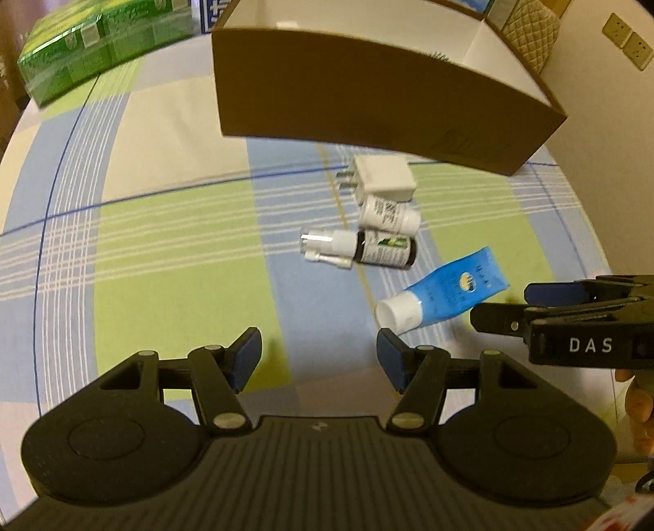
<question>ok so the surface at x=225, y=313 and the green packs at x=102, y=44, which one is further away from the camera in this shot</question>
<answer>The green packs at x=102, y=44.</answer>
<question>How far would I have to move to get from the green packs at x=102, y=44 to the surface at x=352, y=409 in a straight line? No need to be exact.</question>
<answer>0.51 metres.</answer>
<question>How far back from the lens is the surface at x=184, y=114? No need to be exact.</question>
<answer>0.28 metres.</answer>
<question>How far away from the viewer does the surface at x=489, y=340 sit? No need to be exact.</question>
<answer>0.23 metres.</answer>
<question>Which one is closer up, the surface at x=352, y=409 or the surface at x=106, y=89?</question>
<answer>The surface at x=352, y=409.</answer>
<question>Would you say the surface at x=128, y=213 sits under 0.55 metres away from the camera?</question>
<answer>Yes.</answer>
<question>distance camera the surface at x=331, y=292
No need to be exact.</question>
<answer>0.23 metres.</answer>
